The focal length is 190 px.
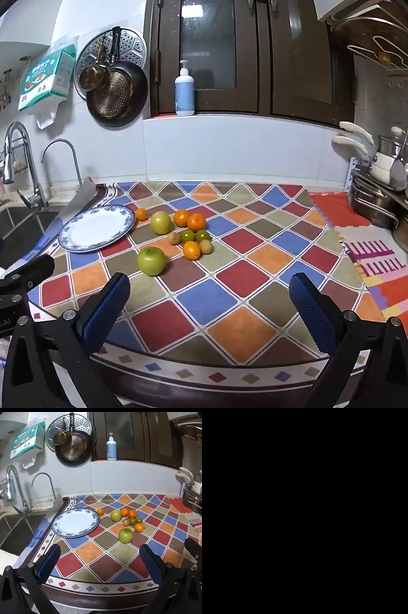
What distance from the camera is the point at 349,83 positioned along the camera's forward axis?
476mm

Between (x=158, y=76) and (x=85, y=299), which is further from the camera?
(x=158, y=76)

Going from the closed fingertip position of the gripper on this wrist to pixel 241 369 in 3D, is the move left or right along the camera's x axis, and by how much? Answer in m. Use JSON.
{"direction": "right", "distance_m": 0.038}

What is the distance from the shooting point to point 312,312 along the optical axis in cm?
7.1

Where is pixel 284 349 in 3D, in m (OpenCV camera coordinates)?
(0.102, 0.184, 0.179)

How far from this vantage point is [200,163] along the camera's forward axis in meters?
0.61

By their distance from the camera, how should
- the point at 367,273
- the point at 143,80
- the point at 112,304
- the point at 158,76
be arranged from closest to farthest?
the point at 112,304, the point at 367,273, the point at 143,80, the point at 158,76

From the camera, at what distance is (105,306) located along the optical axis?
2.86 inches

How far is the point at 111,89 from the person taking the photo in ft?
1.55

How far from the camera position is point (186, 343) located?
19.9cm

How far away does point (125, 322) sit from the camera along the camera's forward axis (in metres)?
0.22

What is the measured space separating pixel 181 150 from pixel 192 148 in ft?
0.12

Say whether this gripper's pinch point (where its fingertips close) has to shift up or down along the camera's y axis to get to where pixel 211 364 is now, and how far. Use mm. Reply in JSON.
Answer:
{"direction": "down", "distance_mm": 145}

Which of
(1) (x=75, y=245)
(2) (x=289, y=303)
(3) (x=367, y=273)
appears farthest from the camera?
(1) (x=75, y=245)

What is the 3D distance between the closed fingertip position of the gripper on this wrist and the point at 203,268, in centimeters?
21.7

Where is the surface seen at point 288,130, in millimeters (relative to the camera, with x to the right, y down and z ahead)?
(263, -237, 541)

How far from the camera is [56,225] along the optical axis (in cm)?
46.8

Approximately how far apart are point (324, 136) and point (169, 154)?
0.53 meters

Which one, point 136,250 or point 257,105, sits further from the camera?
point 257,105

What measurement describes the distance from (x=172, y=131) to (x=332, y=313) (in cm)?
60.3

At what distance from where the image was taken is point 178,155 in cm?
60.8

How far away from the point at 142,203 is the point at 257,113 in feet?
1.58

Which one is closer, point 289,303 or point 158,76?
point 289,303

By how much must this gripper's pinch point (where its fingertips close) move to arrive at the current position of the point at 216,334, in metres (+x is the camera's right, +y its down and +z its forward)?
(0.011, 0.126, 0.086)

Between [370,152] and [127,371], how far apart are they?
815 millimetres

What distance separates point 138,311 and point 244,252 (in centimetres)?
22.7

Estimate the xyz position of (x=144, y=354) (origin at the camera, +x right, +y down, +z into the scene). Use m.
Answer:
(-0.076, 0.186, 0.179)
